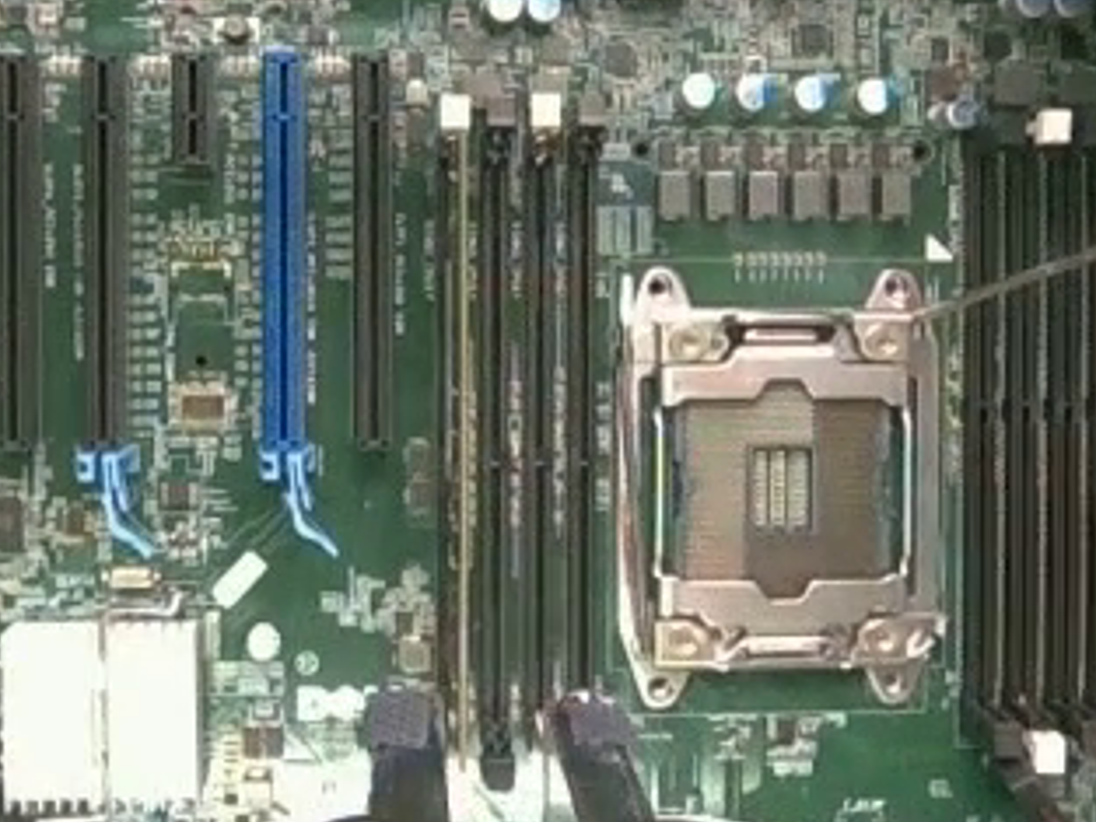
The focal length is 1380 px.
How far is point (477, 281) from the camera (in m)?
0.32
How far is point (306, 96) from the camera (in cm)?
32.1
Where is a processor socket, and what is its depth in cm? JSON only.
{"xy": [775, 428], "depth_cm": 32.4}
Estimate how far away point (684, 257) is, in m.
0.33
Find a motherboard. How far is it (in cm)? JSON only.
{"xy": [477, 253], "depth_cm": 32.2}
